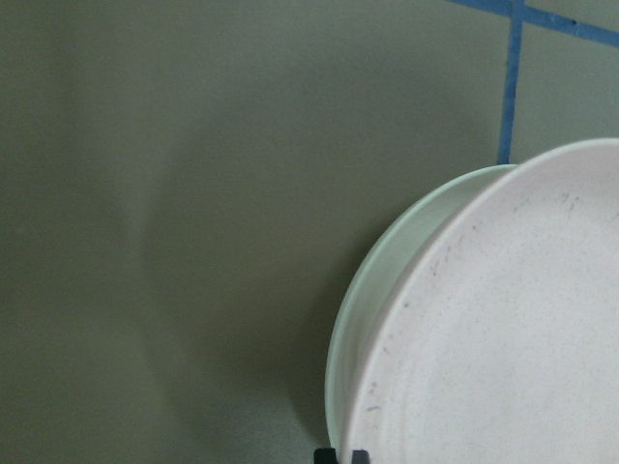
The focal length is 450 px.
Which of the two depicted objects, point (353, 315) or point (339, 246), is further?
point (339, 246)

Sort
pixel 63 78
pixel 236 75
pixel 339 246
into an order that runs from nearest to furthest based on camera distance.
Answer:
pixel 63 78 < pixel 236 75 < pixel 339 246

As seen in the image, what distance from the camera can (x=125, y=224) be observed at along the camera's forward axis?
0.197 meters

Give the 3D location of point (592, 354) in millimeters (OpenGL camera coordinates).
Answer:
(135, -57, -215)

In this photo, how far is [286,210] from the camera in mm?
226

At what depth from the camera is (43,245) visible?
18.6cm

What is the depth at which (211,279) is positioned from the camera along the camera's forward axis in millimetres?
215

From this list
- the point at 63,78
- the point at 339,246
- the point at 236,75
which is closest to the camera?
the point at 63,78

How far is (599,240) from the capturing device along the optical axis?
0.688ft

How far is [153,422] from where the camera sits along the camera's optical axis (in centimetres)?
21.2

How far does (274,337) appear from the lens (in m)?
0.231

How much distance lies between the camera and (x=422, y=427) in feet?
0.614

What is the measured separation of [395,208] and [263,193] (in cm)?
7.6

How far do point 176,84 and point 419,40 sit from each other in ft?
0.437

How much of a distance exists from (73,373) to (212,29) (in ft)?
0.539

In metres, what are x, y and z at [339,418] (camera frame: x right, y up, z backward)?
(0.014, -0.086, -0.211)

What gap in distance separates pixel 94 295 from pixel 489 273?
0.171 metres

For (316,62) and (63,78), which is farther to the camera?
(316,62)

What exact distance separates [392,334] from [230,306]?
85mm

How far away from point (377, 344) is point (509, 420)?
94 mm

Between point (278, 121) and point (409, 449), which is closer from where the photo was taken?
point (409, 449)

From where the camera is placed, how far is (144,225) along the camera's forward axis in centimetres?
20.0

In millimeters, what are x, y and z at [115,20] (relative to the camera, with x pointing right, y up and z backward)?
(-81, 89, -186)
